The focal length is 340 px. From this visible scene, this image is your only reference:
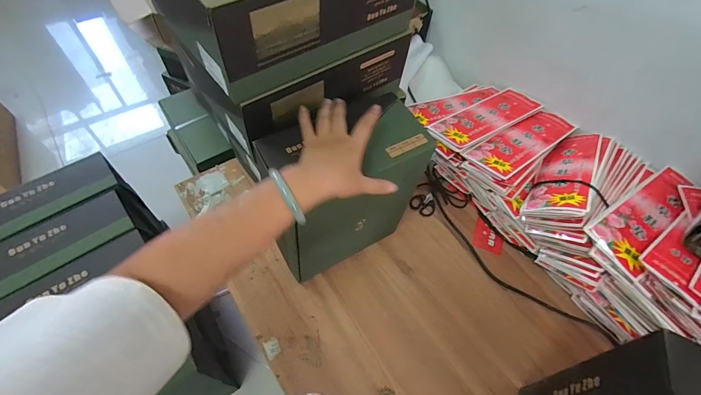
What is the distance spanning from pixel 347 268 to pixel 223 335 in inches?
35.68

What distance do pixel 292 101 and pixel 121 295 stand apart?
33.6 centimetres

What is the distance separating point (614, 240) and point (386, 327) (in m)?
0.459

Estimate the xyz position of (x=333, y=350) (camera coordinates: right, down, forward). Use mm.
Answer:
(-33, 296, 651)

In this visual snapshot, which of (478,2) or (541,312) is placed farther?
(478,2)

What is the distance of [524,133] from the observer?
841 mm

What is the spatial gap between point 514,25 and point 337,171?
0.853 metres

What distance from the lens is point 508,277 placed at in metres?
0.773

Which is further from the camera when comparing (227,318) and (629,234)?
(227,318)

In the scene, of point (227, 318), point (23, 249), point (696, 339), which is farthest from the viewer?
point (227, 318)

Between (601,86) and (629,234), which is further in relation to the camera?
(601,86)

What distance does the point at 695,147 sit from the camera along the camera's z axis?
689 millimetres

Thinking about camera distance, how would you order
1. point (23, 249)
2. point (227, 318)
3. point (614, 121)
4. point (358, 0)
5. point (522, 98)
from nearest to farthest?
1. point (358, 0)
2. point (23, 249)
3. point (614, 121)
4. point (522, 98)
5. point (227, 318)

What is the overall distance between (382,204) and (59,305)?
1.459 feet

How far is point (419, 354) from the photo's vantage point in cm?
65.3

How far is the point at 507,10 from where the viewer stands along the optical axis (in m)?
0.960

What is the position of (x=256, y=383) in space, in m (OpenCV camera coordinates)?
(-0.353, 0.697, 1.261)

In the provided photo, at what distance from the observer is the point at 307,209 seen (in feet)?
1.226

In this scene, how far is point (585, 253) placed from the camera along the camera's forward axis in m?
0.666

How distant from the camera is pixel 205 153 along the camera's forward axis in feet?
3.799

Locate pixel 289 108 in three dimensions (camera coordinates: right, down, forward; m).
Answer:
(-0.092, -0.134, 0.506)

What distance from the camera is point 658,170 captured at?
29.12 inches

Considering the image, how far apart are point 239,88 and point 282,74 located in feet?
0.205
